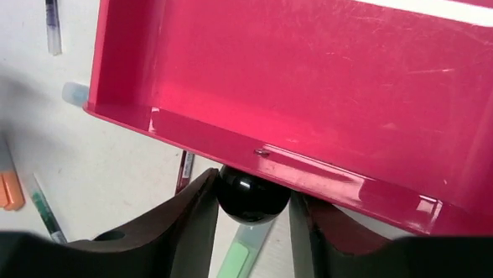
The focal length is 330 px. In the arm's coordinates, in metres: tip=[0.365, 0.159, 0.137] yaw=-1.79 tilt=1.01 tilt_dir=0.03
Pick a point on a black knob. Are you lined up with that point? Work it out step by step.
Black knob: at (252, 199)
Going straight down, the gripper lands at: (254, 177)
Offset right in the image ≈ 0.007 m
Offset up in the image ≈ -0.008 m
Image right, in the arm's axes = (cos(yaw), sin(yaw)) = (cos(-1.79), sin(-1.79)) = (-0.217, -0.976)
Image up, in the arm's axes = (-sin(yaw), cos(yaw)) = (0.976, -0.217)
Move = offset right · image right + offset up · image up = 0.007 · (-0.217, -0.976) + (-0.008) · (0.976, -0.217) = (-0.009, -0.005) m
Goal = tip + move = (0.365, 0.159) + (-0.009, -0.005) = (0.356, 0.154) m
Distance to move = √((-0.009)² + (-0.005)²) = 0.010 m
Lined up (within 0.02 m)? 0.010 < 0.02, so yes
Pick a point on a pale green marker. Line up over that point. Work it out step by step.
Pale green marker: at (250, 237)
Going straight down, the gripper lands at: (254, 177)
Offset right in the image ≈ -0.053 m
Offset up in the image ≈ -0.053 m
Image right, in the arm's axes = (cos(yaw), sin(yaw)) = (cos(-1.79), sin(-1.79)) = (-0.217, -0.976)
Image up, in the arm's axes = (-sin(yaw), cos(yaw)) = (0.976, -0.217)
Move = offset right · image right + offset up · image up = -0.053 · (-0.217, -0.976) + (-0.053) · (0.976, -0.217) = (-0.040, 0.063) m
Goal = tip + move = (0.365, 0.159) + (-0.040, 0.063) = (0.325, 0.222) m
Distance to move = √((-0.040)² + 0.063²) = 0.075 m
Lined up to begin with (within 0.02 m)? 0.075 ≥ 0.02, so no
